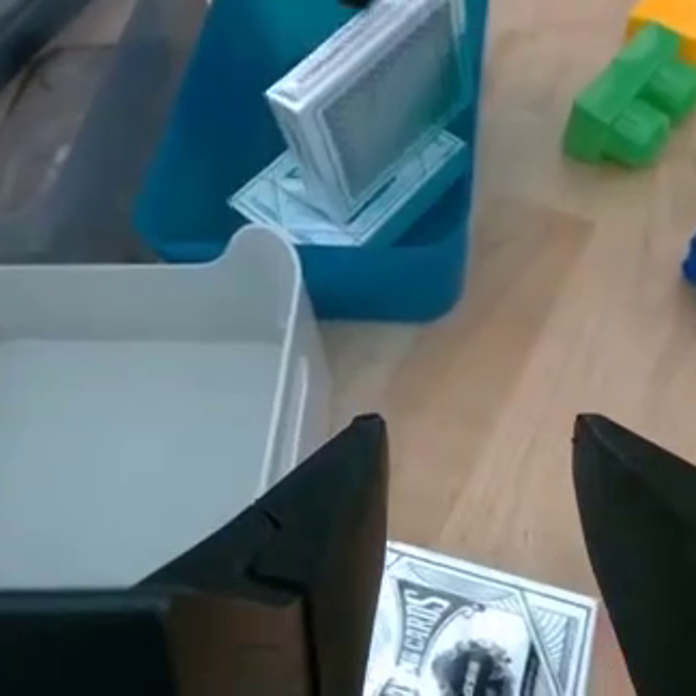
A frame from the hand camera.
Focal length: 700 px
(1) Tell me if the fingertips are on the left or right side of the white packet as seen in the image.
Solution: right
(2) Which way in the image should the gripper move, vertically, to back off from the white packet? Reply with up or down.
Solution: down
